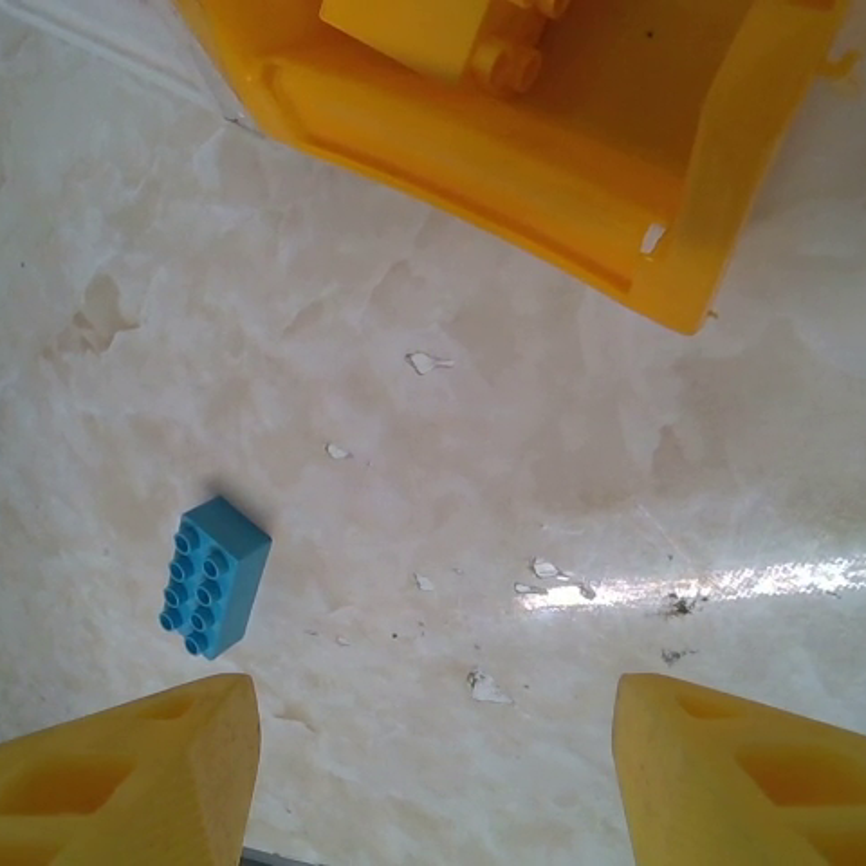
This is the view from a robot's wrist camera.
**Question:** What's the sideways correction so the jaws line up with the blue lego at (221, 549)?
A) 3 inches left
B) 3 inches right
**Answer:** A

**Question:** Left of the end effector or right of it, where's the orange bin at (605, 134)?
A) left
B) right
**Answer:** B

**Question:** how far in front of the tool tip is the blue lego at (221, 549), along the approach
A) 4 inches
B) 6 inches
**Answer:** B

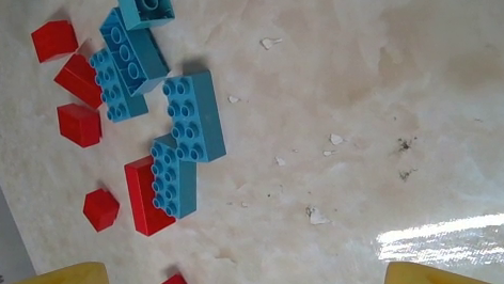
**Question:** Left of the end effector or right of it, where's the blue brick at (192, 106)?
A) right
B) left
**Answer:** B

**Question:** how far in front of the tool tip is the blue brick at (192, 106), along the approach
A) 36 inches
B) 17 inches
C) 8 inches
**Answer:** C

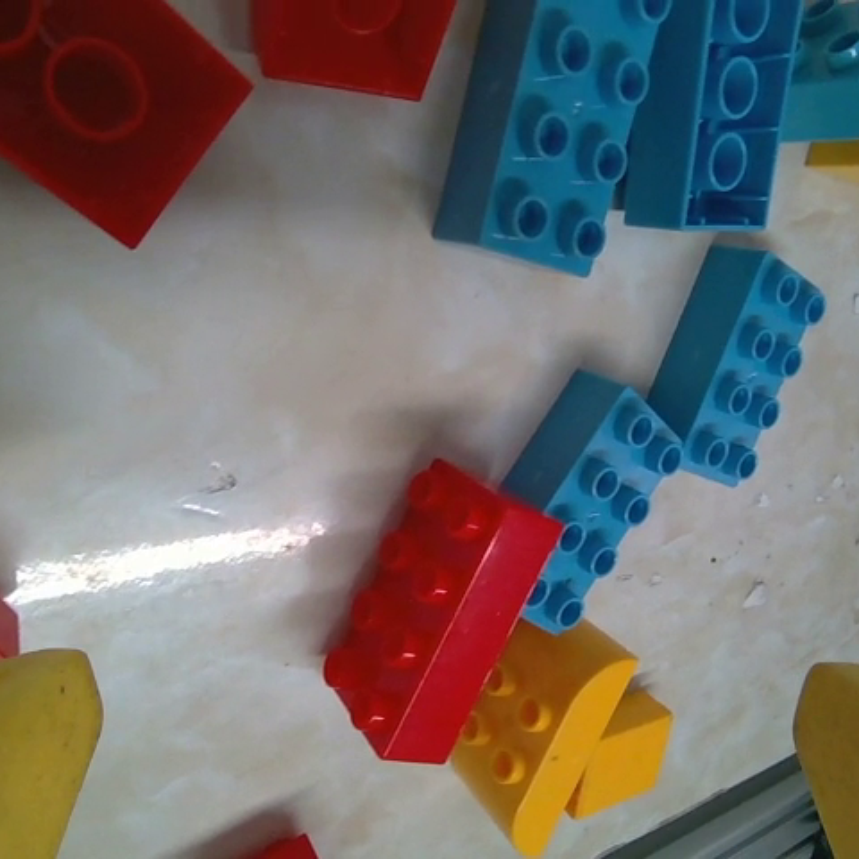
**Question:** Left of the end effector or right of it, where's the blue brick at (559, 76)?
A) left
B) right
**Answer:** B

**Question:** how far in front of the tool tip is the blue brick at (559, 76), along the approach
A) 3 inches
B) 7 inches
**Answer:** A

